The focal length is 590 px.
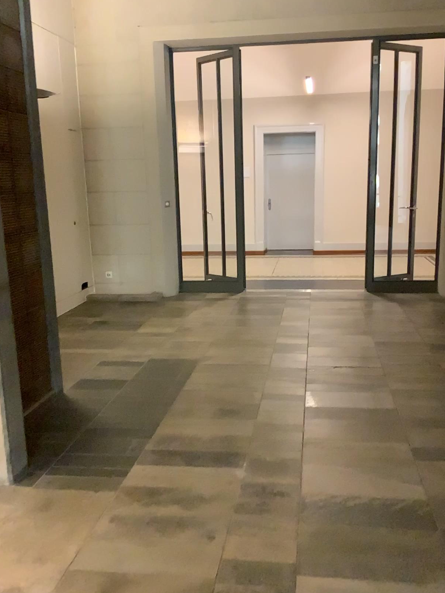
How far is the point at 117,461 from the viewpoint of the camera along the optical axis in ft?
10.7

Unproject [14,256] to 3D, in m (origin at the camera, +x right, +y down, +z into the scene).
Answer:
(-1.34, -0.26, 3.85)

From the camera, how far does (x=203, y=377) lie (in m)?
4.53

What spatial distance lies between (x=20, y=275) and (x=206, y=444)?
1646 mm

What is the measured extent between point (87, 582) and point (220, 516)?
65 cm

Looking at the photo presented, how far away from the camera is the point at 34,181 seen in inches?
155

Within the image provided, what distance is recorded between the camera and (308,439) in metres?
3.42

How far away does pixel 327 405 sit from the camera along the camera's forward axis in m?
3.89

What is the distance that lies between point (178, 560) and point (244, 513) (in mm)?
421

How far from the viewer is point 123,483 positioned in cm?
301

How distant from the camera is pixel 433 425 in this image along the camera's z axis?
3552mm

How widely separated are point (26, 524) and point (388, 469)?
5.85 ft

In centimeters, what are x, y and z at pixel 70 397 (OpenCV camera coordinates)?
(-107, 71, 420)

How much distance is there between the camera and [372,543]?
243 cm

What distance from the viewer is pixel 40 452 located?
11.1 feet

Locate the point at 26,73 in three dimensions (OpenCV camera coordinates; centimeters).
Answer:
(-126, -143, 383)
